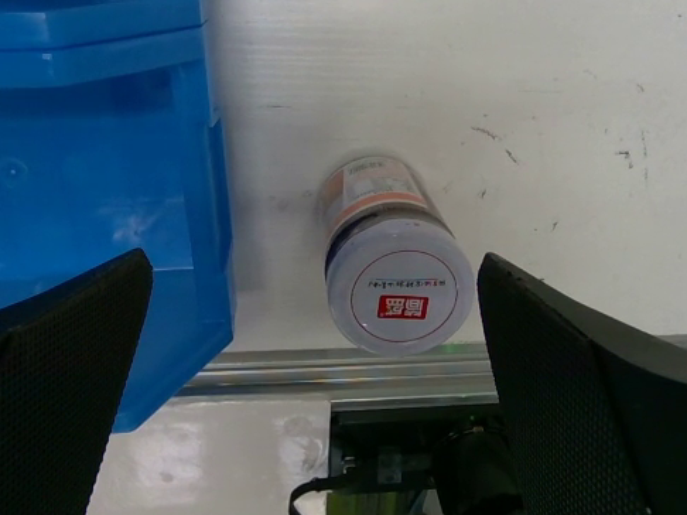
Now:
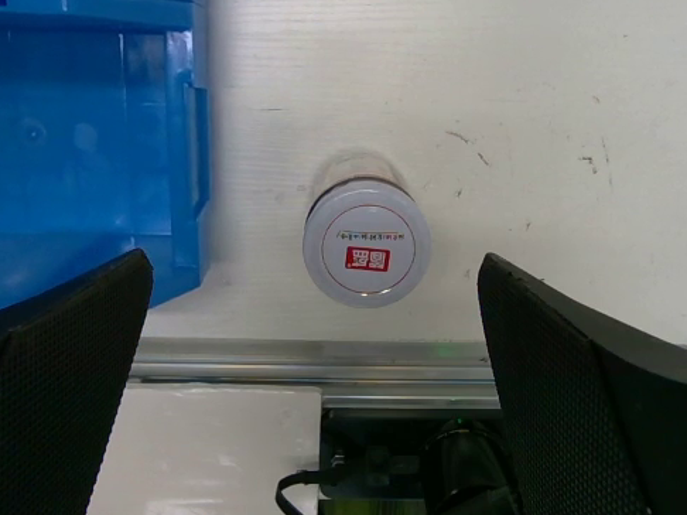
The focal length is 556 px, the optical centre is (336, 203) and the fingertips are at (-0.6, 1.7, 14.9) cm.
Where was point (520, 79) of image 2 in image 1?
[558, 67]
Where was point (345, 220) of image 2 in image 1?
[378, 267]
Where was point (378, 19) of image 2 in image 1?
out of view
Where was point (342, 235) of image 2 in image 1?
[373, 283]
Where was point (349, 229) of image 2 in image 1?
[381, 277]
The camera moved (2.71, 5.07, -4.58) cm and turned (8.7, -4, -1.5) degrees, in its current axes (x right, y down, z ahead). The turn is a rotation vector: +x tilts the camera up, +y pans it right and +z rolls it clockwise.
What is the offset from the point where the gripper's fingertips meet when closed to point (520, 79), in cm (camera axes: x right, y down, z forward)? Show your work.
Match in image 1: (558, 67)
Lens distortion: small
Without the rotation = (558, 67) rotated by (-8.7, 4, 1.5) degrees = (601, 157)
Disparity in x = 601 - 520 = 81 px
Pixels from centre = 601 - 336 = 265 px
Depth = (focal length · move right - pixels from centre · move ahead) / disparity = (556 · 2.71 - 265 · (-4.58)) / 81 = (1506.76 - (-1213.7)) / 81 = 2720.46 / 81 = 33.6 cm
Right of the camera = (x - centre x) · depth / focal length = (520 - 336) · 33.6 / 556 = 11.1 cm
Down from the camera = (y - centre y) · depth / focal length = (79 - 203) · 33.6 / 556 = -7.5 cm
From the fingertips = (right, down, depth) - fingertips = (11.1, -7.5, 33.6) - (-0.6, 1.7, 14.9) = (11.7, -9.2, 18.7) cm
Between the fingers? no
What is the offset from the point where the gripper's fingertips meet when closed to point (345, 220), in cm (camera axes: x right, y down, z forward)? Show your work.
Match in image 1: (378, 267)
Lens distortion: small
Without the rotation = (378, 267) rotated by (-8.7, 4, 1.5) degrees = (416, 357)
Disparity in y = 357 - 220 = 137 px
Pixels from centre = 357 - 203 = 154 px
Depth = (focal length · move down - pixels from centre · move ahead) / disparity = (556 · 5.07 - 154 · (-4.58)) / 137 = (2818.92 - (-705.32)) / 137 = 3524.24 / 137 = 25.7 cm
Right of the camera = (x - centre x) · depth / focal length = (345 - 336) · 25.7 / 556 = 0.4 cm
Down from the camera = (y - centre y) · depth / focal length = (220 - 203) · 25.7 / 556 = 0.8 cm
From the fingertips = (right, down, depth) - fingertips = (0.4, 0.8, 25.7) - (-0.6, 1.7, 14.9) = (1.0, -0.9, 10.8) cm
Between the fingers? no
